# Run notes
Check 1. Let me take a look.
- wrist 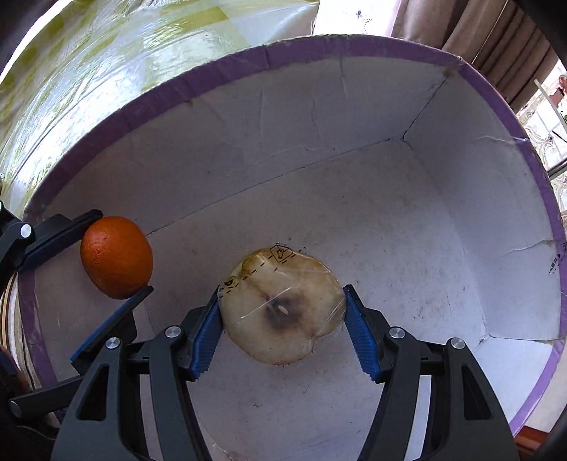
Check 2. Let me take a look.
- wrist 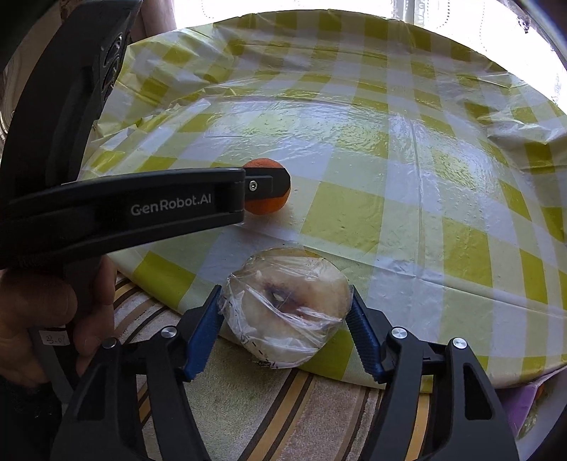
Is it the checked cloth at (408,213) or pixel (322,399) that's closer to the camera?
Pixel (322,399) is the nearer one.
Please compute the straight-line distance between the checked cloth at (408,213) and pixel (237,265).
Estimated: 139 mm.
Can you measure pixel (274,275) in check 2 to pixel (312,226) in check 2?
~61 mm
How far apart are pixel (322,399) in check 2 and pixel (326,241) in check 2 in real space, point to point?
Around 104 mm.
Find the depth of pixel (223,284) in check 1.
104 mm, roughly.
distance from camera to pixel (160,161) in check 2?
Somewhere near 229 mm.
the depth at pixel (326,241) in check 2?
151 mm, roughly.
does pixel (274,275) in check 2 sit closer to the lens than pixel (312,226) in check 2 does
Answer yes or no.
Yes
